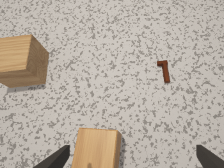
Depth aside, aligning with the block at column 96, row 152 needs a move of 4 cm left and 2 cm down.
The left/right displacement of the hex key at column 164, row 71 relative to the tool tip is 5 cm right.
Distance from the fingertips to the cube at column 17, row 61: 19 cm.
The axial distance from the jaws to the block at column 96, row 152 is 5 cm.
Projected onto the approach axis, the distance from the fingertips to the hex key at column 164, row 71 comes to 12 cm.
